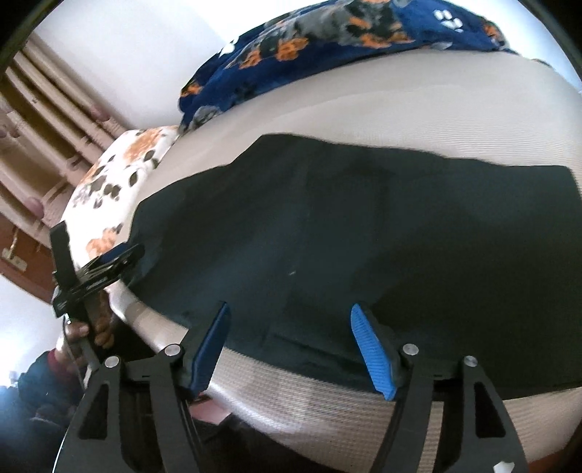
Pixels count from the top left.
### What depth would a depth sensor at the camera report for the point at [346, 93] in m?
0.266 m

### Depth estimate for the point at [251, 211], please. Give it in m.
0.207 m

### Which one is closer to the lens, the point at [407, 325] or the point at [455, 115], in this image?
the point at [407, 325]

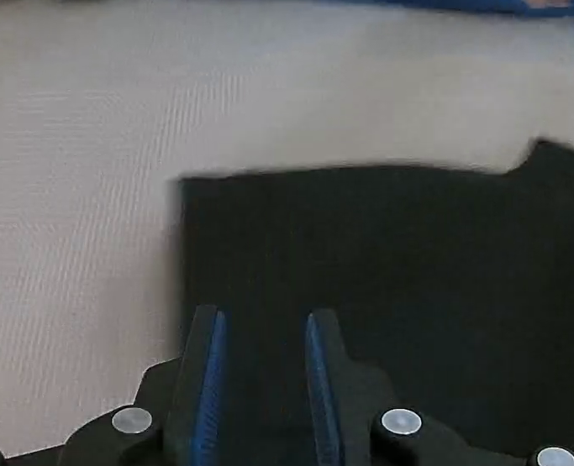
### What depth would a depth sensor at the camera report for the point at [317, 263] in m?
0.259 m

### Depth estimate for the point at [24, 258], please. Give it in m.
0.261 m

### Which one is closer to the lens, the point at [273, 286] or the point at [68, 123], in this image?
the point at [273, 286]

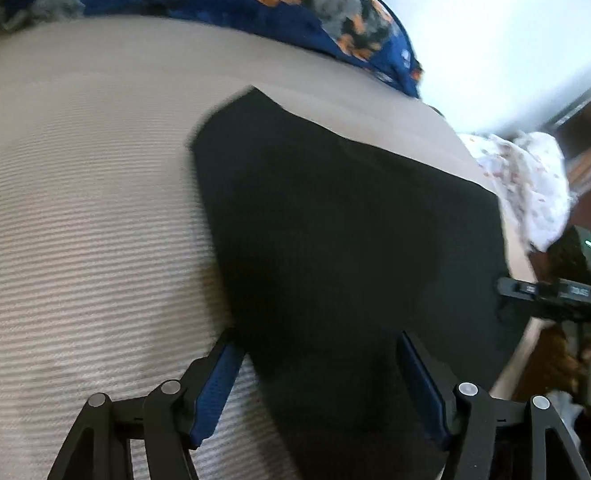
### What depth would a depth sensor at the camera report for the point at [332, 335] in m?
0.111 m

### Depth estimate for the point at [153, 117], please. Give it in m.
0.152 m

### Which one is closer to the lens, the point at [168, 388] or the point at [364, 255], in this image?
the point at [168, 388]

